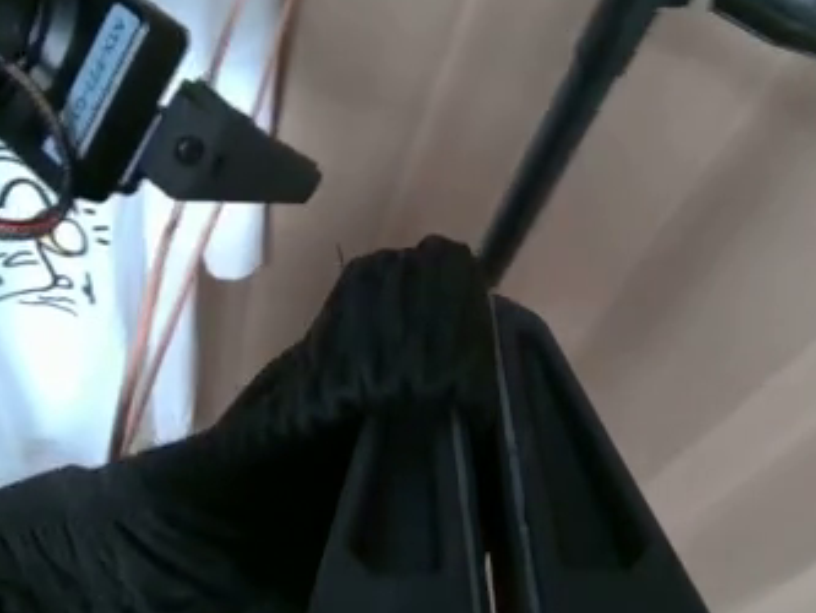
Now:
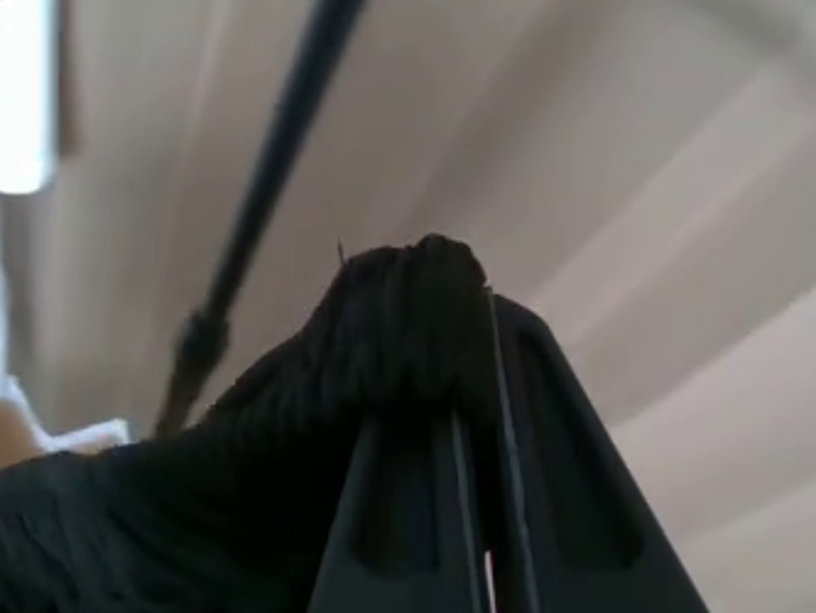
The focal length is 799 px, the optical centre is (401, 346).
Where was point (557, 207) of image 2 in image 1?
[732, 344]
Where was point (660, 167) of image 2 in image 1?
out of view
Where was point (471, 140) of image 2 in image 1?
[647, 277]
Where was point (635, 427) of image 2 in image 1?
[811, 575]
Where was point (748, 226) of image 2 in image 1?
out of view
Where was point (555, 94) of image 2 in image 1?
[734, 236]
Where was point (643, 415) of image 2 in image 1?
out of view
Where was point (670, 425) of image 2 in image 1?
out of view
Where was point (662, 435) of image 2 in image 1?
out of view
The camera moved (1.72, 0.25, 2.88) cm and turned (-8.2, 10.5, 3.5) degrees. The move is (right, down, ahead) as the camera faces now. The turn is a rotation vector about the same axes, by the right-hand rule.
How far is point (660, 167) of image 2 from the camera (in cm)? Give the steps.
Same point in image 1: out of view, so can't triangulate
Depth by eye: about 55.0 cm
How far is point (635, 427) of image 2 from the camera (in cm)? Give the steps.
Same point in image 1: (811, 575)
Lens distortion: small
Without the rotation = (811, 575) rotated by (8.2, -10.5, -3.5) degrees = (640, 425)
Disparity in x = 640 - 635 = 5 px, too small to triangulate
Depth by eye: about 77.5 cm
